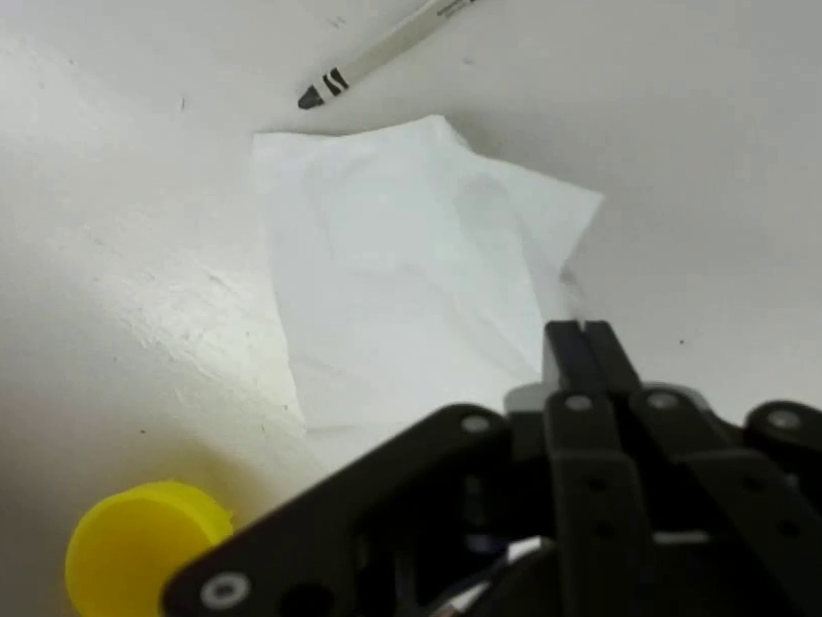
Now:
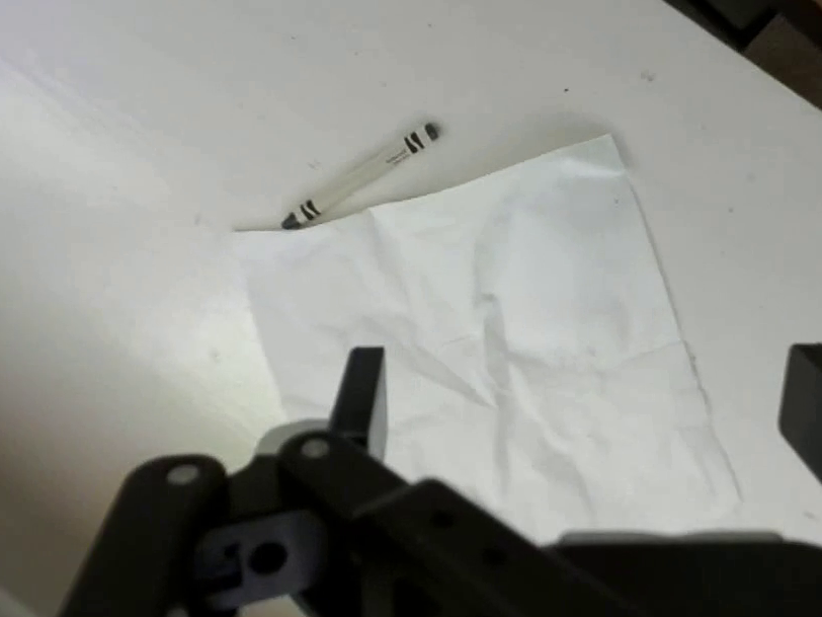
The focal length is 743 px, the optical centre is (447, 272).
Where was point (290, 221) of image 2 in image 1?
[309, 97]
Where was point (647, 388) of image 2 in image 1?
[780, 300]
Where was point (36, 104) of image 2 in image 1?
out of view
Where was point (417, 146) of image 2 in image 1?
out of view
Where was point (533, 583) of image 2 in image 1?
on the gripper
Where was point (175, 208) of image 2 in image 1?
[155, 89]
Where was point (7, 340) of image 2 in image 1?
out of view
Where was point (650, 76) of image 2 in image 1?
out of view
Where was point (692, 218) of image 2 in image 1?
out of view
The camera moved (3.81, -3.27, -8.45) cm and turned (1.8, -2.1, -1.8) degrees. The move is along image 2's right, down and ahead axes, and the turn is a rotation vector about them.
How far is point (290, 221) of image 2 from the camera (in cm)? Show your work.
Match in image 1: (309, 97)
Lens distortion: small
Without the rotation = (309, 97) rotated by (-1.8, 2.1, 1.8) degrees = (343, 119)
Shift in y = 119 - 221 = -102 px
Pixels from centre = 119 - 272 = -153 px
Depth = (focal length · move down - pixels from centre · move ahead) / shift = (743 · (-3.27) - (-153) · (-8.45)) / (-102) = (-2429.61 - 1292.85) / (-102) = -3722.46 / (-102) = 36.5 cm
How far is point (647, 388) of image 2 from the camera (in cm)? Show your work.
Match in image 1: (780, 300)
Lens distortion: small
Without the rotation = (780, 300) rotated by (-1.8, 2.1, 1.8) degrees = (812, 335)
Shift in x = 812 - 647 = 165 px
Pixels from centre = 812 - 447 = 365 px
Depth = (focal length · move right - pixels from centre · move ahead) / shift = (743 · 3.81 - 365 · (-8.45)) / 165 = (2830.83 - (-3084.25)) / 165 = 5915.08 / 165 = 35.8 cm
